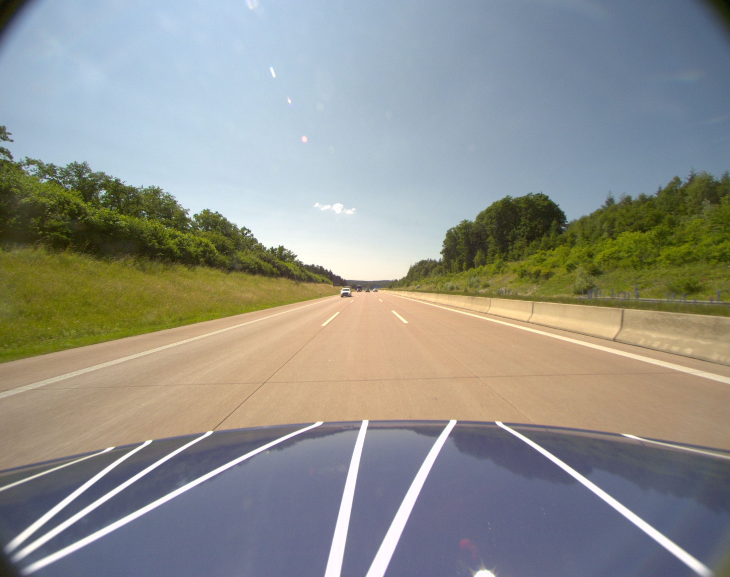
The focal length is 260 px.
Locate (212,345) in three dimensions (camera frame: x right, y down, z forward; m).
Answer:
(-4.70, 1.78, 7.98)

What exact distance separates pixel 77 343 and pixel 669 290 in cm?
4348

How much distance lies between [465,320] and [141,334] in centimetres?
1362

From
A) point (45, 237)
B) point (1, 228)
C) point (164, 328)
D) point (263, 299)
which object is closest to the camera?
point (164, 328)

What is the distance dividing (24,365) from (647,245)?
58.7 m

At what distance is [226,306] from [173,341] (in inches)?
542

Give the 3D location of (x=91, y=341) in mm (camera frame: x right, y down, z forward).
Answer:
(-9164, 1763, 8698)

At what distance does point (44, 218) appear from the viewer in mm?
17156

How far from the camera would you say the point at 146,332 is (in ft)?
37.6

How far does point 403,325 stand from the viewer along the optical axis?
36.5ft

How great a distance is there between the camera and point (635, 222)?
186ft

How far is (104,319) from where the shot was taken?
12.3 metres

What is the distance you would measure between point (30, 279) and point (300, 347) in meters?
14.8

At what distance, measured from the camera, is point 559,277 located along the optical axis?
45469 mm

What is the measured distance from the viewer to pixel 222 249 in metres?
40.3

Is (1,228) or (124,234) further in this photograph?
(124,234)

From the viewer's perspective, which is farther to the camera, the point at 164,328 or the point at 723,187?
the point at 723,187

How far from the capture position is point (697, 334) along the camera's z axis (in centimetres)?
498

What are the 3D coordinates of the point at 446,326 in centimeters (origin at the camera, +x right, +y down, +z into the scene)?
(325, 152, 1039)

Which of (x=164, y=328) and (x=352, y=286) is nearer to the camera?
(x=164, y=328)

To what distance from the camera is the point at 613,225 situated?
205 feet

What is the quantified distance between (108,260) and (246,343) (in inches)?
737

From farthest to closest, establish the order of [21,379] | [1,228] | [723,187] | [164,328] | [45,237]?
[723,187]
[45,237]
[1,228]
[164,328]
[21,379]
